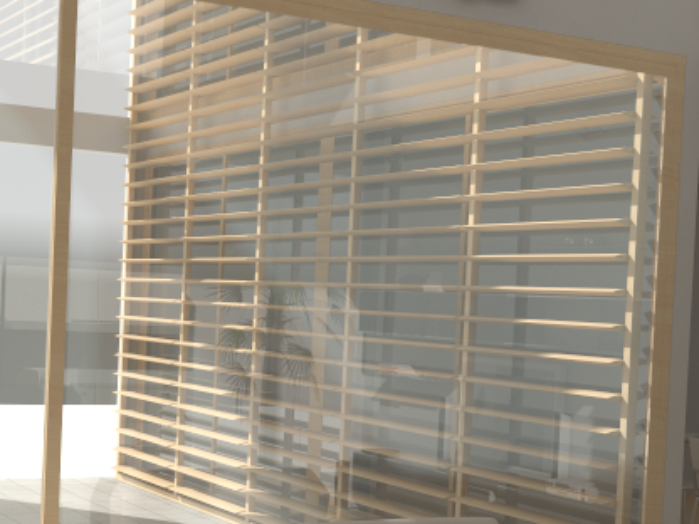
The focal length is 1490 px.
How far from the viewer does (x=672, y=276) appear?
6.38 m

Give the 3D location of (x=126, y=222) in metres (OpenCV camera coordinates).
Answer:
(-0.76, -0.13, 5.32)

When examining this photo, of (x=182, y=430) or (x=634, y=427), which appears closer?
(x=182, y=430)

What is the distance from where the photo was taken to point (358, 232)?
5718 mm

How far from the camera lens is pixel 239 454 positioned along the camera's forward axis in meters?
5.50

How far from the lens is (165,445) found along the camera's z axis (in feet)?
17.6

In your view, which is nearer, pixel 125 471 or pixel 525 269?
pixel 125 471

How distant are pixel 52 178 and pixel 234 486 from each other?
1262 millimetres

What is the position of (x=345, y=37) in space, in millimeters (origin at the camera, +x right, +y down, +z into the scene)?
(-9, -837, 5697)

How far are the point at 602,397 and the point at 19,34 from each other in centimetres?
272

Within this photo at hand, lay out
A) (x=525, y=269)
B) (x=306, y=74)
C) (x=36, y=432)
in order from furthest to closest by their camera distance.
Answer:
(x=525, y=269) > (x=306, y=74) > (x=36, y=432)

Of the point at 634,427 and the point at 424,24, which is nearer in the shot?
the point at 424,24

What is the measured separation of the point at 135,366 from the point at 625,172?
89.0 inches

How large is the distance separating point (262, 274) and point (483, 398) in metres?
1.07

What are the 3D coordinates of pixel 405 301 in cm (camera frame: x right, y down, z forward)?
(22, 15, 581)

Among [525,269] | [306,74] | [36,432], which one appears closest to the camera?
[36,432]

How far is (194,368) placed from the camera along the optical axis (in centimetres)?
543

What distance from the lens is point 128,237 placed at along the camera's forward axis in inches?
210

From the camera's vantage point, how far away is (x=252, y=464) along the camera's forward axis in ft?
18.1

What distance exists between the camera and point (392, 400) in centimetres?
578

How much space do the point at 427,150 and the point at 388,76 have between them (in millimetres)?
320

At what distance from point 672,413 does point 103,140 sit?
2.71 m

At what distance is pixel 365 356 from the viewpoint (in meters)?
5.73
